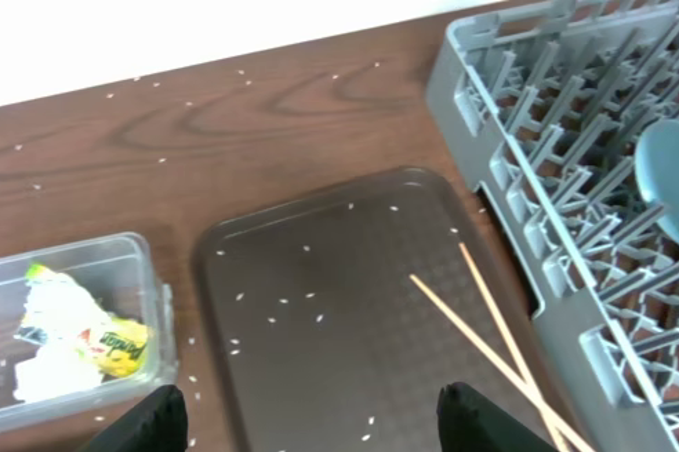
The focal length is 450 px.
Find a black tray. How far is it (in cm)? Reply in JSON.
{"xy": [358, 365], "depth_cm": 42.9}
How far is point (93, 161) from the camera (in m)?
0.54
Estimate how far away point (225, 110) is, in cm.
57.1
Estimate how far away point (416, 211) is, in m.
0.50
